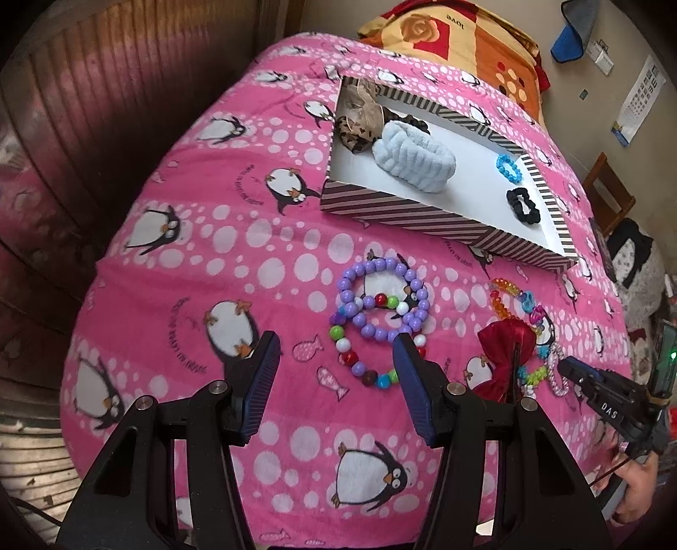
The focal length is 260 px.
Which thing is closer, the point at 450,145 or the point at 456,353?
the point at 456,353

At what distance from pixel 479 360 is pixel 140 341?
0.254 meters

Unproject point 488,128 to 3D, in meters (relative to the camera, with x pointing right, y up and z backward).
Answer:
(0.242, 0.235, -0.310)

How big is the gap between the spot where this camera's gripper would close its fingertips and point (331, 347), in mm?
38

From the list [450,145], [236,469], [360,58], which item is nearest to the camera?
[236,469]

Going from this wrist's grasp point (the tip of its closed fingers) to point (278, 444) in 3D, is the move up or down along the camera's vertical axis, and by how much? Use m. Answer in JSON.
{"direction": "down", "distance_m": 0.067}

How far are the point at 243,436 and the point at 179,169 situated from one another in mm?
235

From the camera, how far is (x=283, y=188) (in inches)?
8.37

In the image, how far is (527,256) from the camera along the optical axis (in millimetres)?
230

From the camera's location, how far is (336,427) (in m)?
0.144

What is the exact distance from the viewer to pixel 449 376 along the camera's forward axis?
6.85 inches

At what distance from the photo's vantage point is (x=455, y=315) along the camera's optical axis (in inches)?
7.79

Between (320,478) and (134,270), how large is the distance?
192 millimetres

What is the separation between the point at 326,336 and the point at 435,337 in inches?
3.30

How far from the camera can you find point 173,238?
0.169 meters

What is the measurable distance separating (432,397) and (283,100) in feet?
1.104

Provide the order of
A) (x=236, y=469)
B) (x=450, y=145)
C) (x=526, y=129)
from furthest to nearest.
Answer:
(x=526, y=129) > (x=450, y=145) > (x=236, y=469)

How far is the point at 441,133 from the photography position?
318 millimetres

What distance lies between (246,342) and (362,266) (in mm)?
97

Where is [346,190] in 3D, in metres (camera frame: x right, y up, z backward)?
(0.009, 0.063, -0.182)

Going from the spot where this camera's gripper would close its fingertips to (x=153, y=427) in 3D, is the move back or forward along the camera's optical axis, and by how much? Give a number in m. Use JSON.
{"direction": "back", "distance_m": 0.076}

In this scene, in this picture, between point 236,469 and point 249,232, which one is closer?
point 236,469

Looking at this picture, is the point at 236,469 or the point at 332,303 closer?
the point at 236,469

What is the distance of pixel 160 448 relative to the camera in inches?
2.08

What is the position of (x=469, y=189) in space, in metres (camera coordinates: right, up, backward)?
(0.161, 0.105, -0.272)

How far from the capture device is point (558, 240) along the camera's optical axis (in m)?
0.263

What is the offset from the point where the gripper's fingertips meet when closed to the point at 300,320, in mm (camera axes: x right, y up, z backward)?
(-22, 7, -39)
